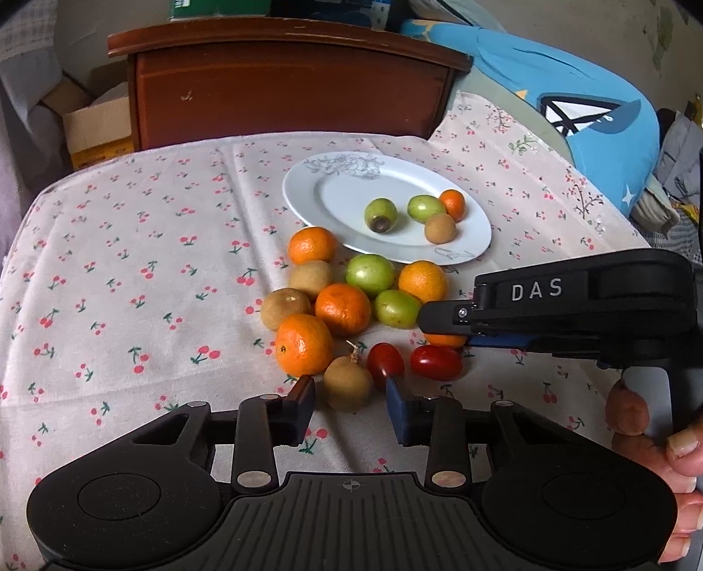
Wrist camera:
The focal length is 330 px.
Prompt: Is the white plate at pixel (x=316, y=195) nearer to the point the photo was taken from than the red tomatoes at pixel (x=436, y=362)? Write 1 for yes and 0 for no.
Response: 0

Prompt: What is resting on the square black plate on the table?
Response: The plate is round and white; it holds small fruits.

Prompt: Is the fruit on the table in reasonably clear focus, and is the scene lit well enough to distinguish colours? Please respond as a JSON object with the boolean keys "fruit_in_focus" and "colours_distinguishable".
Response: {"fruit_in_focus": true, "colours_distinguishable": true}

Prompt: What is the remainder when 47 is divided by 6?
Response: The remainder is 5.

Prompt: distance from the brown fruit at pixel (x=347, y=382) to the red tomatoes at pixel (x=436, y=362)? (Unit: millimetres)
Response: ~58 mm

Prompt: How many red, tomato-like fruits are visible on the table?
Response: Two red fruits.

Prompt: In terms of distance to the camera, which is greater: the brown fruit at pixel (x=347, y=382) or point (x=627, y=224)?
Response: point (x=627, y=224)

